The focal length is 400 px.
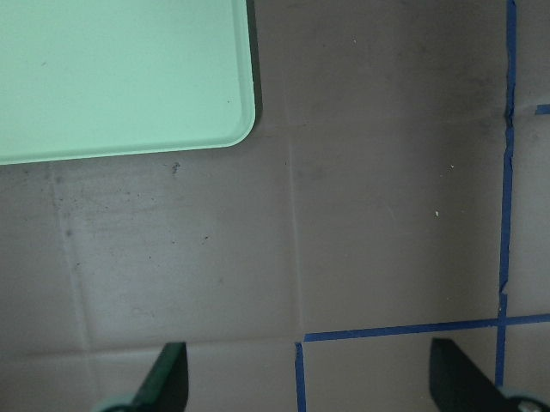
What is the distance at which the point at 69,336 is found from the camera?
0.462m

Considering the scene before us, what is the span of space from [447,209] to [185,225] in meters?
0.287

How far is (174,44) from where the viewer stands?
1.306 ft

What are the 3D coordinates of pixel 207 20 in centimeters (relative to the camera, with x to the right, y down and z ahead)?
(-6.8, -18.4, 39.4)

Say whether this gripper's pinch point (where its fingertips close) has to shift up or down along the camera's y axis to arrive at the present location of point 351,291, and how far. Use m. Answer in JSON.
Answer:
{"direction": "down", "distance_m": 0.040}

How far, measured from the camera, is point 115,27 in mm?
394

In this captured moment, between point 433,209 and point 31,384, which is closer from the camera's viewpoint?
point 433,209

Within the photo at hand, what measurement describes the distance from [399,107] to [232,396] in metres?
0.382

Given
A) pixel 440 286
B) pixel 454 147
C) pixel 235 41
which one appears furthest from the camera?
pixel 440 286

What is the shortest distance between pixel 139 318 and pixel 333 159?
0.284 m

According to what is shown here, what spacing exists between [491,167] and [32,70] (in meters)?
0.486

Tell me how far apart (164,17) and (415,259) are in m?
0.367

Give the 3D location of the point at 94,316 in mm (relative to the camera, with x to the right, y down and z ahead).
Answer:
(-208, 126, 457)

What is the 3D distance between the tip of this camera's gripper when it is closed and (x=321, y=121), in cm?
29.8

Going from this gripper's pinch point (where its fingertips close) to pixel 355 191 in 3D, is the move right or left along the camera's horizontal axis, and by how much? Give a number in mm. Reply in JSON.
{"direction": "right", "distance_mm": 73}

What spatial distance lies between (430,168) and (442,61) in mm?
110

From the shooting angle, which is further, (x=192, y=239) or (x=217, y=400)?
(x=217, y=400)

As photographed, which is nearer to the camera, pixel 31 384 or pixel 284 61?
pixel 284 61

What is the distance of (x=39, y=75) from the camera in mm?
401

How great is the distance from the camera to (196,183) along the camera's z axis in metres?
0.428

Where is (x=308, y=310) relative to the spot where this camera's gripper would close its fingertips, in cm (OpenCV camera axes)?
(2.5, 6.2, 29.9)

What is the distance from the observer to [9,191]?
0.428 m

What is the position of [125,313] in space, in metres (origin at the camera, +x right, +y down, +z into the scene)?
(-0.172, 0.123, 0.457)

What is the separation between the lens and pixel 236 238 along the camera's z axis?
441 mm

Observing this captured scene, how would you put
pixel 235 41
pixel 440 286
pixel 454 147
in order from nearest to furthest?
1. pixel 235 41
2. pixel 454 147
3. pixel 440 286

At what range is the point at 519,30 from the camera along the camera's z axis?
40.2 cm

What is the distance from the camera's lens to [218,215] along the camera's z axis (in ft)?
1.429
